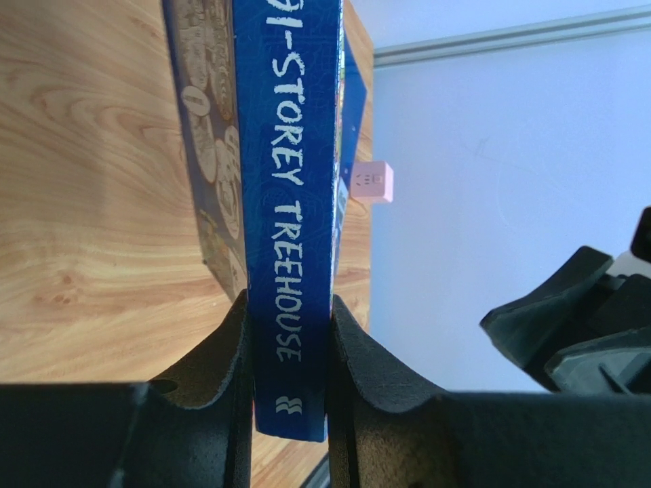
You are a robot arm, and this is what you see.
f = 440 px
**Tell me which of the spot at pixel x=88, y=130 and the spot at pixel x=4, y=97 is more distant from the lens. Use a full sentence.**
For the spot at pixel x=88, y=130 versus the spot at pixel x=4, y=97, the deeper object is the spot at pixel x=88, y=130.

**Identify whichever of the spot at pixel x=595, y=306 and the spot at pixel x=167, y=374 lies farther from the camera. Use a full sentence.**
Ranking the spot at pixel x=595, y=306 and the spot at pixel x=167, y=374 by depth, the farther comes out as the spot at pixel x=595, y=306.

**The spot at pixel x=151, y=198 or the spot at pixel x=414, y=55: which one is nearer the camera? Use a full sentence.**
Comparing the spot at pixel x=151, y=198 with the spot at pixel x=414, y=55, the nearer to the camera is the spot at pixel x=151, y=198.

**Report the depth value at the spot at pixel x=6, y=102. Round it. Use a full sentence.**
The depth at the spot at pixel x=6, y=102 is 20 centimetres.

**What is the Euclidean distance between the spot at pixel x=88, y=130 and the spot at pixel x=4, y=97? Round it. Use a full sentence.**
From the spot at pixel x=88, y=130 to the spot at pixel x=4, y=97 it is 5 centimetres.

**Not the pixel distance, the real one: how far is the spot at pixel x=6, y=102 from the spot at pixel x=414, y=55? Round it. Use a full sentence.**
As the crow flies, the spot at pixel x=6, y=102 to the spot at pixel x=414, y=55 is 81 centimetres.

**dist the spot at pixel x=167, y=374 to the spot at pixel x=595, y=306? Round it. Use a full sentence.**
The segment joining the spot at pixel x=167, y=374 and the spot at pixel x=595, y=306 has a length of 32 centimetres.

